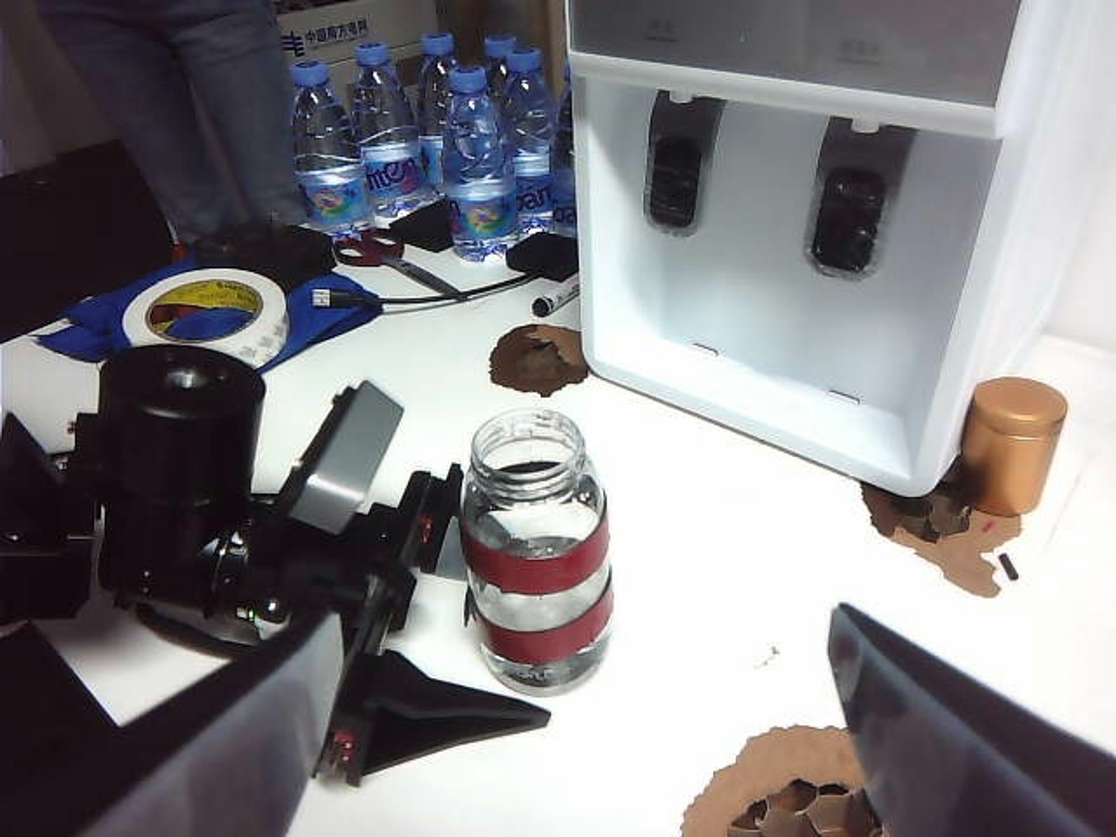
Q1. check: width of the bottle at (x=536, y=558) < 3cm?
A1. No

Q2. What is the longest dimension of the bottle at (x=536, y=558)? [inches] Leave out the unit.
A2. 5.4

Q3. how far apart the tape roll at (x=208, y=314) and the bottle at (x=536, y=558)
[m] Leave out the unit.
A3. 0.451

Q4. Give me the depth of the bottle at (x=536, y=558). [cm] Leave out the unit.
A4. 32.0

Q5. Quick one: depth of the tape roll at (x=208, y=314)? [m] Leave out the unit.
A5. 0.646

